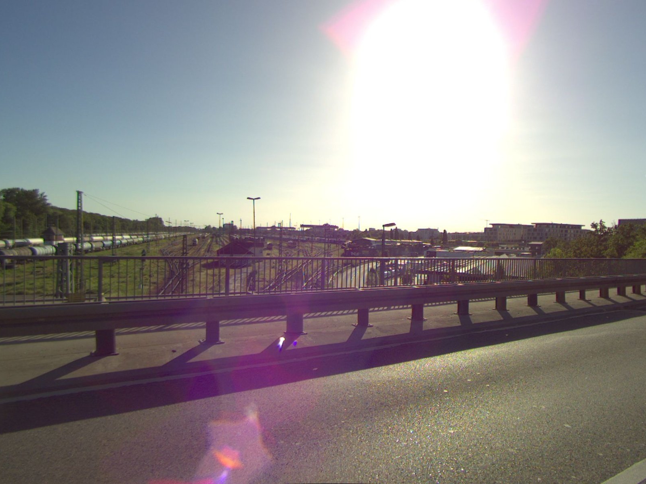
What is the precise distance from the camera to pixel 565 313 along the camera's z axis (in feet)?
28.7

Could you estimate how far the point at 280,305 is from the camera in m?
5.94

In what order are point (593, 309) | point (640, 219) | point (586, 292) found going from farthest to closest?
point (640, 219)
point (586, 292)
point (593, 309)

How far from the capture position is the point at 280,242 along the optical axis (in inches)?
2385

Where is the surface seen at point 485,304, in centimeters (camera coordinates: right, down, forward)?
(380, 142, 920)

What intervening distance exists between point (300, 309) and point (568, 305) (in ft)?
24.6

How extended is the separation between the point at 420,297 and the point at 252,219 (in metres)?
27.4

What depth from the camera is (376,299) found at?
22.5 feet

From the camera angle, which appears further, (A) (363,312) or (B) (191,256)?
(B) (191,256)

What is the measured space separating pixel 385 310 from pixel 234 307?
11.8 feet

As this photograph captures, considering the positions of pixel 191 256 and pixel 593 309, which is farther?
pixel 593 309

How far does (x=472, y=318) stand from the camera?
7.77 meters

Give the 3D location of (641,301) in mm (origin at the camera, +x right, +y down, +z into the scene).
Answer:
(9401, 1687, 11432)

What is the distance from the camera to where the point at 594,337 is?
666 cm

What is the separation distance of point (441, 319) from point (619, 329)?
131 inches

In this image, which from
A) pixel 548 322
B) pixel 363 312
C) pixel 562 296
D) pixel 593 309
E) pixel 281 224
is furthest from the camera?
pixel 281 224

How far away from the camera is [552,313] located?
28.7 feet

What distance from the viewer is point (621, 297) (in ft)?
37.9

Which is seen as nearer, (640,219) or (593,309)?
(593,309)

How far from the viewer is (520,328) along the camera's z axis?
7360 millimetres

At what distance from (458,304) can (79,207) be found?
56.4 meters

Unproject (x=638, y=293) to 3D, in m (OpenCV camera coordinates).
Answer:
(10.29, 1.61, 12.66)

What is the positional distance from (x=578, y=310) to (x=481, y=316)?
133 inches
